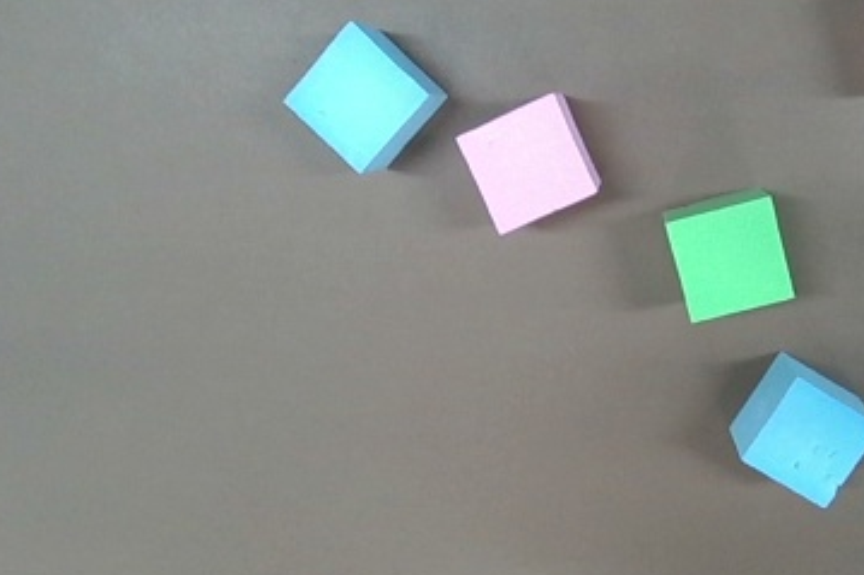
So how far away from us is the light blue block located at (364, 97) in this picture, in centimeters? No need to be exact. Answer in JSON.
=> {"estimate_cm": 52}
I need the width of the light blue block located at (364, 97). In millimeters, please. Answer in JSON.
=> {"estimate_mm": 65}
